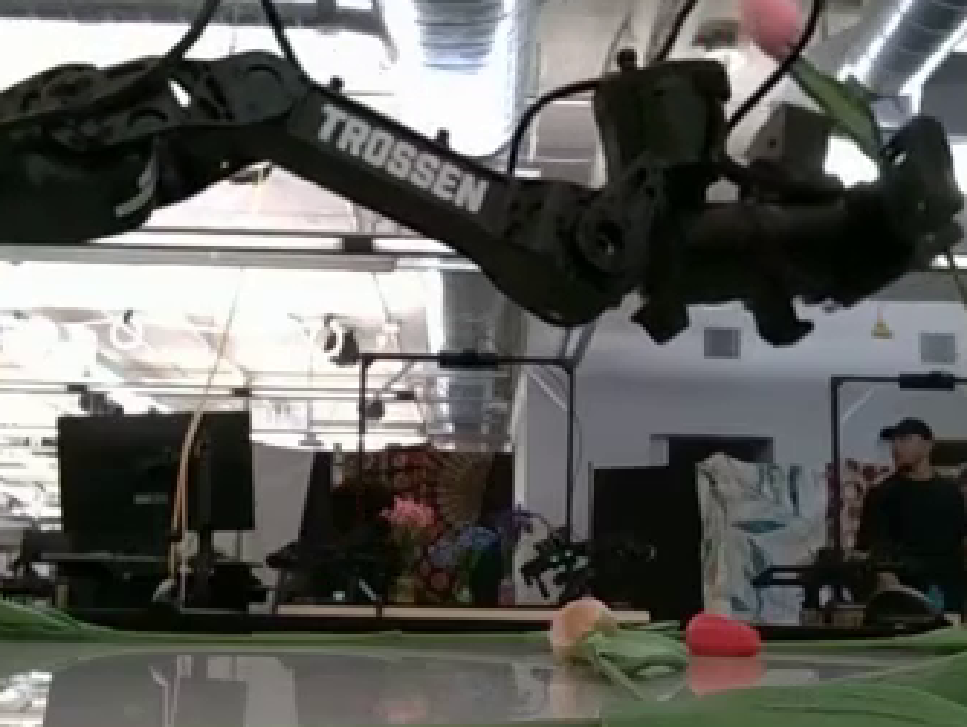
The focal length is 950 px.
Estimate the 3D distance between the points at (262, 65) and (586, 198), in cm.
17.2
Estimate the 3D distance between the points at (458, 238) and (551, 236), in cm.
5.2
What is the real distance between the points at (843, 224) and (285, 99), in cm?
31.1
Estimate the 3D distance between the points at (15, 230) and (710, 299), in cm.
36.1
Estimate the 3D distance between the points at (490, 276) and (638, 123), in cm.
11.8
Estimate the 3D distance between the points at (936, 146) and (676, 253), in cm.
13.8
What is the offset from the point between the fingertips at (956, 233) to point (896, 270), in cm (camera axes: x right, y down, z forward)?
-5.6, 3.4, -4.2
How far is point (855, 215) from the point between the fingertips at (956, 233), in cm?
9.9
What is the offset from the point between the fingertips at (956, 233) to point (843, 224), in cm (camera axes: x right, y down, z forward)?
-9.0, 1.0, -5.3
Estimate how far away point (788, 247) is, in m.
0.526
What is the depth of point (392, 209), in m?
0.498
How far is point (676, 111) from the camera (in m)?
0.517
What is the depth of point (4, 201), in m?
0.416
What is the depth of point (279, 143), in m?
0.470
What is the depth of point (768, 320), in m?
0.623
